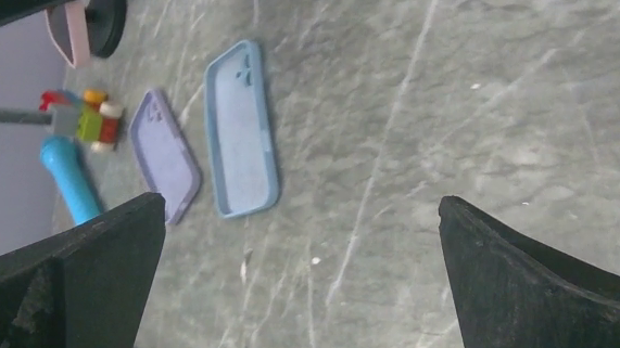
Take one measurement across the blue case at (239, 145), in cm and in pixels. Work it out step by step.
Real size ≈ 15.5 cm
Opposite edges: (227, 51), (249, 212)
Size in pixels = √((249 − 227)² + (212 − 51)²) = 162 px
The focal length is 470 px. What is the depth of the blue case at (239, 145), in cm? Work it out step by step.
Depth = focal length × real size ÷ size in pixels = 470 × 15.5 ÷ 162 = 45.0 cm
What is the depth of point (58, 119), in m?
0.56
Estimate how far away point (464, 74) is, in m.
0.28
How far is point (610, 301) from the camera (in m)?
0.06
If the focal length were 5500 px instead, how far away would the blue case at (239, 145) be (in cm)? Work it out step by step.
Depth = focal length × real size ÷ size in pixels = 5500 × 15.5 ÷ 162 = 526.2 cm
